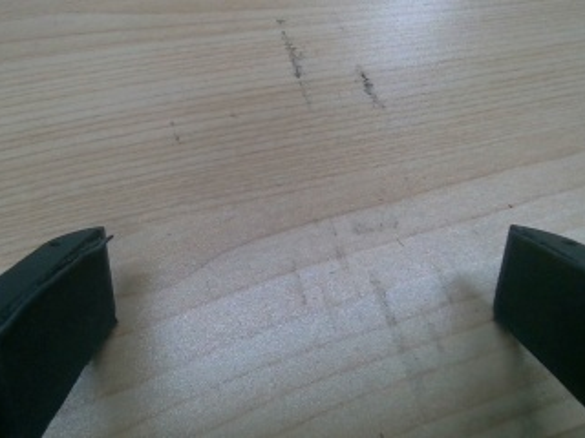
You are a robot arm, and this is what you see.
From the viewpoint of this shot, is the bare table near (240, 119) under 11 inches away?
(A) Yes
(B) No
(A) Yes
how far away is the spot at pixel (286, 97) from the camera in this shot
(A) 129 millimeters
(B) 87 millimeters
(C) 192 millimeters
(A) 129 millimeters
